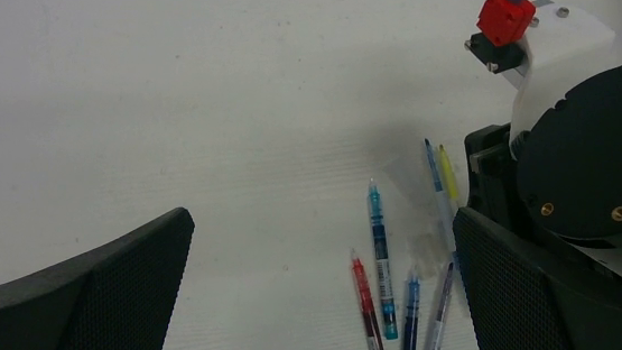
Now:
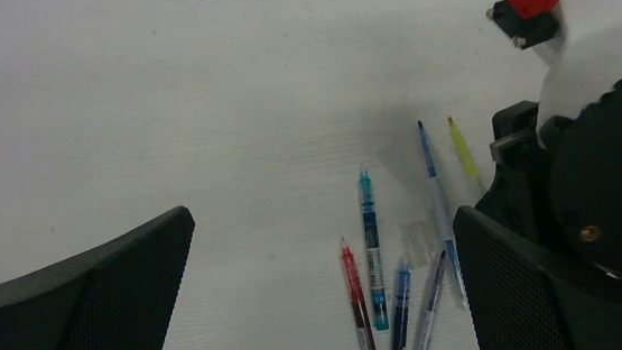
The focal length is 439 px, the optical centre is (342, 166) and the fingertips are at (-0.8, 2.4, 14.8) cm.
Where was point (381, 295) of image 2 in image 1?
[390, 305]
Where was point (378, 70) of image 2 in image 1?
[385, 92]
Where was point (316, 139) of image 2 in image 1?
[328, 156]
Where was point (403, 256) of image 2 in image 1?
[412, 267]
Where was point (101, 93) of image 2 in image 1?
[125, 113]
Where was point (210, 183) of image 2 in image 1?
[227, 197]
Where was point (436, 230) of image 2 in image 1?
[444, 243]
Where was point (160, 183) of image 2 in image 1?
[180, 197]
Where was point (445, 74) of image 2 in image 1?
[448, 96]
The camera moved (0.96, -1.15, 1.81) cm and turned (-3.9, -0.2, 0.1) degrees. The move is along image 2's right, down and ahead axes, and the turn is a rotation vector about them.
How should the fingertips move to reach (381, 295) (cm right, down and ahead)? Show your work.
Same point in image 1: (390, 305)
Lens distortion: small
Corrected for the turn = (390, 305) rotated by (3.9, 0.2, -0.1) degrees = (391, 273)
Shift in y = 273 - 295 = -22 px
Pixels from centre = 273 - 166 = 107 px
Depth = (focal length · move down - pixels from centre · move ahead) / shift = (439 · (-1.15) - 107 · 1.81) / (-22) = (-504.85 - 193.67) / (-22) = -698.52 / (-22) = 31.8 cm
Right of the camera = (x - centre x) · depth / focal length = (381 - 342) · 31.8 / 439 = 2.8 cm
Down from the camera = (y - centre y) · depth / focal length = (295 - 166) · 31.8 / 439 = 9.3 cm
Offset = (right, down, depth) - fingertips = (2.8, 9.3, 31.8) - (-0.8, 2.4, 14.8) = (3.6, 6.9, 17.0) cm
Between the fingers? no
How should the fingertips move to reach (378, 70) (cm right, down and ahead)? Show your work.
Same point in image 1: (385, 92)
Lens distortion: small
Corrected for the turn = (385, 92) rotated by (3.9, 0.2, -0.1) degrees = (387, 61)
Shift in x = 387 - 378 = 9 px, too small to triangulate
Depth ≈ 34.4 cm
Right of the camera = (x - centre x) · depth / focal length = (378 - 342) · 34.4 / 439 = 2.8 cm
Down from the camera = (y - centre y) · depth / focal length = (70 - 166) · 34.4 / 439 = -7.5 cm
Offset = (right, down, depth) - fingertips = (2.8, -7.5, 34.4) - (-0.8, 2.4, 14.8) = (3.6, -9.9, 19.6) cm
Between the fingers? no
